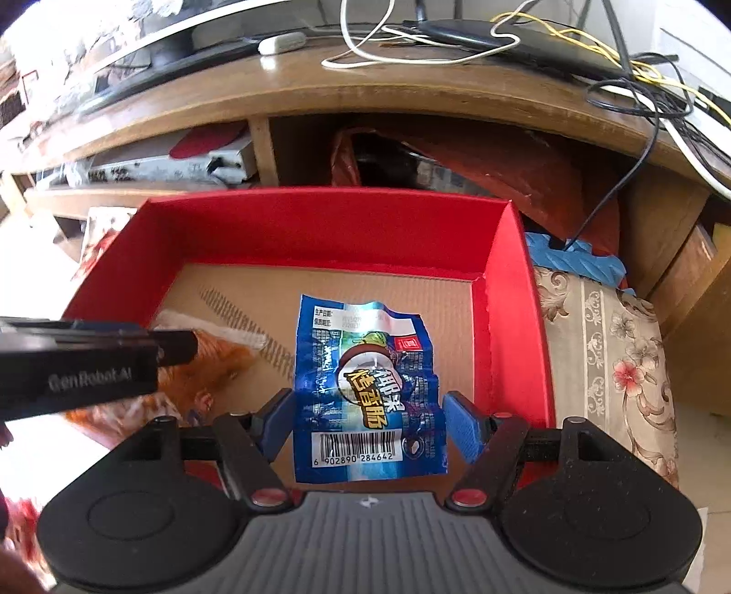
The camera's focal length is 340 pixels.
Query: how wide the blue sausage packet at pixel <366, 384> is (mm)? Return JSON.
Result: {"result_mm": 60}
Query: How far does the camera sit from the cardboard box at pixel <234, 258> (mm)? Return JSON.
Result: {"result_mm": 260}
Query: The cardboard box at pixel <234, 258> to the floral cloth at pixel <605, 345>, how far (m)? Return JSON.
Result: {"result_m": 0.29}
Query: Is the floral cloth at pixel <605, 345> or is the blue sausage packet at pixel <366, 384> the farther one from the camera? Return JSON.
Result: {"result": "floral cloth"}
